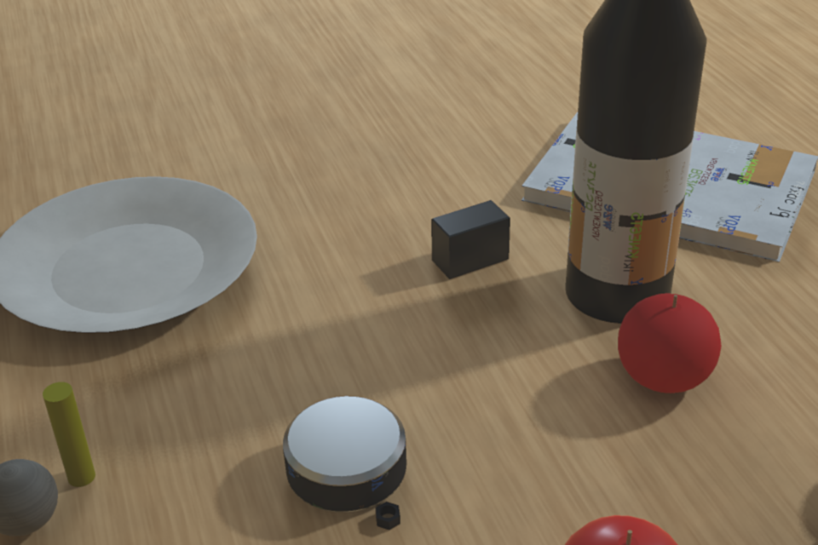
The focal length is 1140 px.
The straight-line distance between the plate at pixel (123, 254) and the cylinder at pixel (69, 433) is 278 millimeters.
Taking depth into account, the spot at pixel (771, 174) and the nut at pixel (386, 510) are 529 millimeters apart.
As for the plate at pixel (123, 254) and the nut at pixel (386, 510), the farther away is the plate.
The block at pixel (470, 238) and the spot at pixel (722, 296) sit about 215 millimeters from each other.
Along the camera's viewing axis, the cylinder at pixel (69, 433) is 773 millimeters out.
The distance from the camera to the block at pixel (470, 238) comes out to 969 millimeters.
